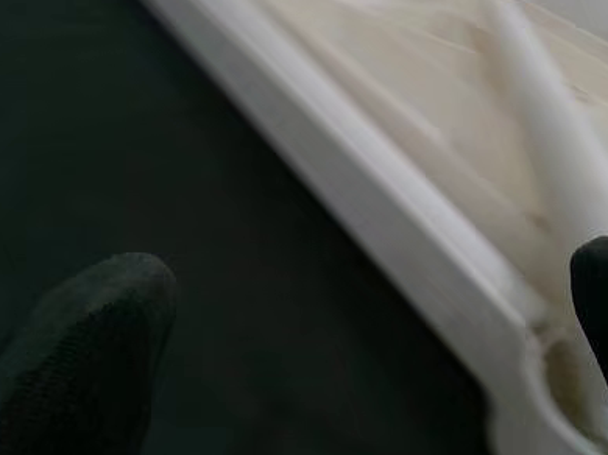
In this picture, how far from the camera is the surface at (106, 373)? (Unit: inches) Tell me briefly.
Roughly 3.0 inches.
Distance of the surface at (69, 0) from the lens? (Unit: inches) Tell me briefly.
About 15.3 inches from the camera.
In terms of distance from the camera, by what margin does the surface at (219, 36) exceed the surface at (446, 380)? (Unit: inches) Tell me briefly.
4.6 inches farther.
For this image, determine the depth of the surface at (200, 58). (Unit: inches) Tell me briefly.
14.7 inches.
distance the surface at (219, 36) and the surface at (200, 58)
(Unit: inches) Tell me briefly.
Roughly 1.0 inches.
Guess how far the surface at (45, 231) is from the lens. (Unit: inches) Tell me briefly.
Its depth is about 9.5 inches.
